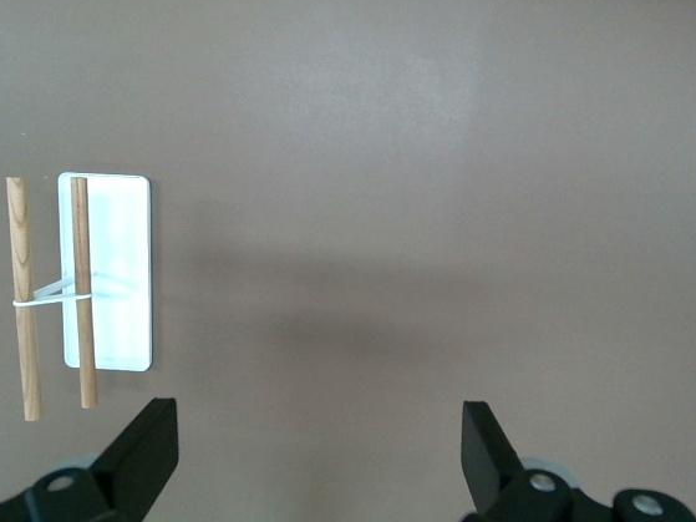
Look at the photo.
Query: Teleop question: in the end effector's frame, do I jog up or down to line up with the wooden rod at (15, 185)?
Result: In gripper coordinates, the vertical direction toward the wooden rod at (15, 185) is up.
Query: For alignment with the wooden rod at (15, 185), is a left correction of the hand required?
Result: Yes
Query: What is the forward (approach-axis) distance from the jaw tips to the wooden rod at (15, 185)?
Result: Measured along the approach axis, the fingertips are short of the wooden rod at (15, 185) by 24.6 centimetres.
